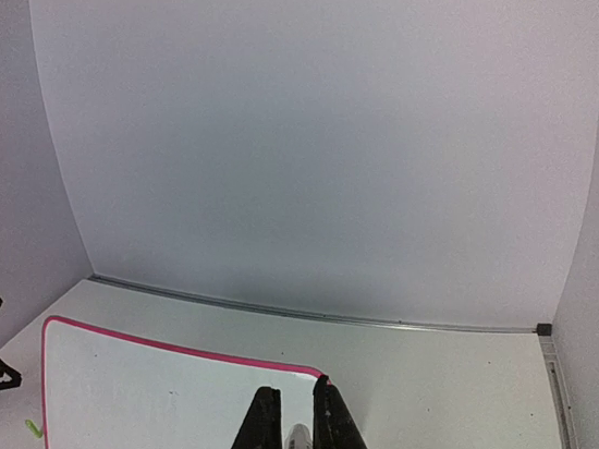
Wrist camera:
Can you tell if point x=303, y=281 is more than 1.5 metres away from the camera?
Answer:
No
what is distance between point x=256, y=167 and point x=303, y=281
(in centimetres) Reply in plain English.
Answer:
Measured in 3D, the distance from point x=256, y=167 to point x=303, y=281 is 24.4 centimetres.
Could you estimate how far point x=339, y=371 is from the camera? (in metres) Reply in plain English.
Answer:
Point x=339, y=371 is at a depth of 0.594 metres.
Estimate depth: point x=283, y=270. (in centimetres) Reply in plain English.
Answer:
Along the camera's viewing axis, point x=283, y=270 is 74.0 centimetres out.
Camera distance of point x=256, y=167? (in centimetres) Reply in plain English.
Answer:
The camera is separated from point x=256, y=167 by 65.8 centimetres.
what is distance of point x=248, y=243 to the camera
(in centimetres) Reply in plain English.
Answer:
The depth of point x=248, y=243 is 73.9 centimetres.
